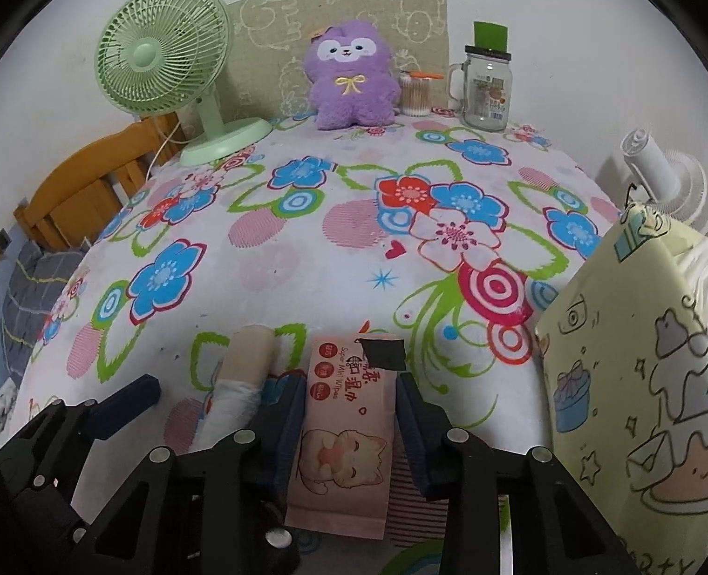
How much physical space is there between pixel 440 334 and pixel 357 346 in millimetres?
49

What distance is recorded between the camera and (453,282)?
173 mm

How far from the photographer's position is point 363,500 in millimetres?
87

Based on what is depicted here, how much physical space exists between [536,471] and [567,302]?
7.9cm

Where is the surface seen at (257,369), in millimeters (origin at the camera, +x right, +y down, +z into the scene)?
(-48, 40, 131)

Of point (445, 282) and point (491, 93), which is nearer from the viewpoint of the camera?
point (445, 282)

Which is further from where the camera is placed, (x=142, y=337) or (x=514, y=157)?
(x=514, y=157)

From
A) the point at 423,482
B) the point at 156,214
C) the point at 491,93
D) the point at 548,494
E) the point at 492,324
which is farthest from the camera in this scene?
the point at 491,93

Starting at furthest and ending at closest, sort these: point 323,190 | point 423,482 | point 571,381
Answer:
point 323,190
point 571,381
point 423,482

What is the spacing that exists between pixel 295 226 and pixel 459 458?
20.3 centimetres

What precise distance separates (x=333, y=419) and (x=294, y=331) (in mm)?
65

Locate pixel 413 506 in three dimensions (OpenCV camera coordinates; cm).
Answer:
(2.6, 9.3, 9.4)

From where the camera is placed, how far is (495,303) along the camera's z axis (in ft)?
0.523

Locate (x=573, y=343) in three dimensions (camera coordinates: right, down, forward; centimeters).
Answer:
(9.4, 2.2, 9.4)

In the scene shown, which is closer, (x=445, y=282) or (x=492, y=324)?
(x=492, y=324)

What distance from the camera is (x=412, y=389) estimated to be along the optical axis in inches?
4.05

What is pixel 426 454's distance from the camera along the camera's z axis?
0.229ft

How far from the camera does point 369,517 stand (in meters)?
0.083

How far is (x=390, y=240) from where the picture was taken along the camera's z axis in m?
0.203

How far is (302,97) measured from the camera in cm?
46.5

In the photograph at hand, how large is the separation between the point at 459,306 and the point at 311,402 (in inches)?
3.95

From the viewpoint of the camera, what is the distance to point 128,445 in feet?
0.375

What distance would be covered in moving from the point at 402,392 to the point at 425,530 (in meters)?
0.065
